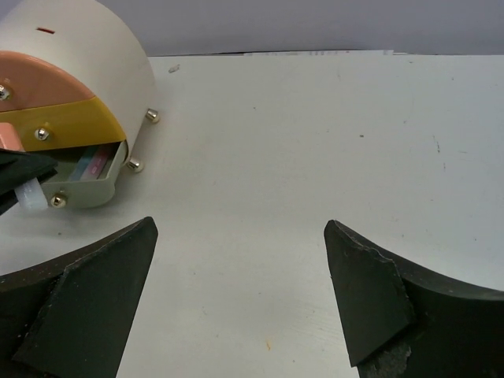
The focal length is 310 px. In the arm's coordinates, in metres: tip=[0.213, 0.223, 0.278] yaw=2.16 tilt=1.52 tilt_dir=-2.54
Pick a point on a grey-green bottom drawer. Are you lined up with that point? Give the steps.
Grey-green bottom drawer: at (87, 190)
Spot straight below the gripper: (300, 337)
Error right in the image ≈ -0.295 m
Error up in the image ≈ 0.199 m
Image right, in the arm's axes = (cos(yaw), sin(yaw)) = (cos(2.16), sin(2.16)) = (-0.556, 0.831)
Image up, in the arm's axes = (-sin(yaw), cos(yaw)) = (-0.831, -0.556)
Move = error right · image right + error up · image up = -0.295 · (-0.556, 0.831) + 0.199 · (-0.831, -0.556) = (-0.001, -0.356) m
Target = tip + move = (0.213, 0.223) + (-0.001, -0.356) = (0.212, -0.133) m
Distance to move = √((-0.001)² + (-0.356)²) = 0.356 m
Lined up (within 0.02 m)? 0.356 ≥ 0.02, so no
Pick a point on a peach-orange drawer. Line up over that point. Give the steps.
Peach-orange drawer: at (39, 75)
Spot straight below the gripper: (300, 337)
Error right in the image ≈ -0.275 m
Error up in the image ≈ 0.267 m
Image right, in the arm's axes = (cos(yaw), sin(yaw)) = (cos(2.16), sin(2.16)) = (-0.556, 0.831)
Image up, in the arm's axes = (-sin(yaw), cos(yaw)) = (-0.831, -0.556)
Move = error right · image right + error up · image up = -0.275 · (-0.556, 0.831) + 0.267 · (-0.831, -0.556) = (-0.069, -0.377) m
Target = tip + move = (0.213, 0.223) + (-0.069, -0.377) = (0.144, -0.154) m
Distance to move = √((-0.069)² + (-0.377)²) = 0.383 m
Lined up before moving (within 0.02 m)? 0.383 ≥ 0.02, so no
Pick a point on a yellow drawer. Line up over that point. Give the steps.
Yellow drawer: at (74, 122)
Spot straight below the gripper: (300, 337)
Error right in the image ≈ -0.283 m
Error up in the image ≈ 0.264 m
Image right, in the arm's axes = (cos(yaw), sin(yaw)) = (cos(2.16), sin(2.16)) = (-0.556, 0.831)
Image up, in the arm's axes = (-sin(yaw), cos(yaw)) = (-0.831, -0.556)
Move = error right · image right + error up · image up = -0.283 · (-0.556, 0.831) + 0.264 · (-0.831, -0.556) = (-0.062, -0.382) m
Target = tip + move = (0.213, 0.223) + (-0.062, -0.382) = (0.151, -0.159) m
Distance to move = √((-0.062)² + (-0.382)²) = 0.387 m
Lined up before moving (within 0.02 m)? 0.387 ≥ 0.02, so no
